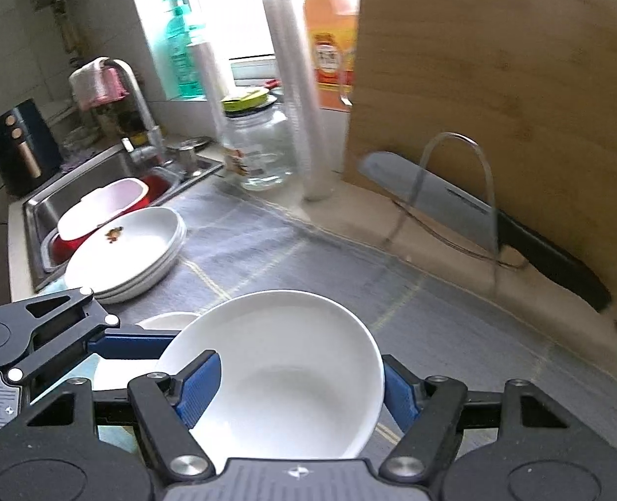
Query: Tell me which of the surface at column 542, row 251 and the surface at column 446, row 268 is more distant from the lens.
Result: The surface at column 446, row 268
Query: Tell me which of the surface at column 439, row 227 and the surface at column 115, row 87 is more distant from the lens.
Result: The surface at column 115, row 87
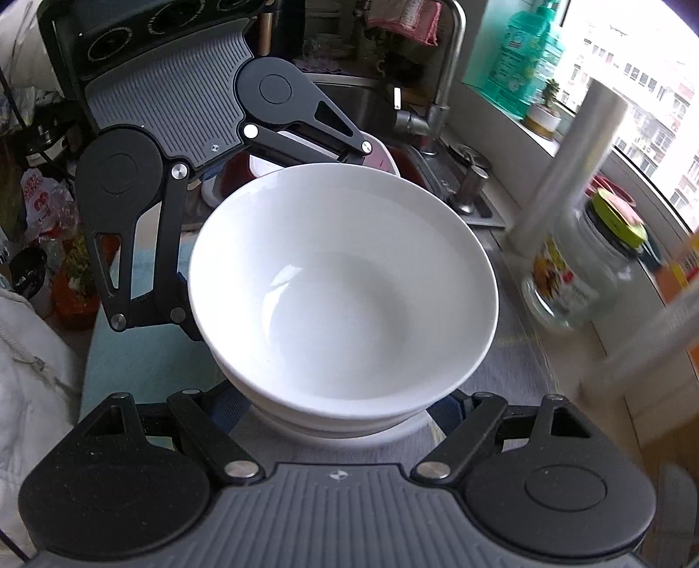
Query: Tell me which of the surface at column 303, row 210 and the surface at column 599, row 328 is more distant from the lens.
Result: The surface at column 599, row 328
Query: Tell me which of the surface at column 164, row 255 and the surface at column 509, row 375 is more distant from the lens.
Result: The surface at column 509, row 375
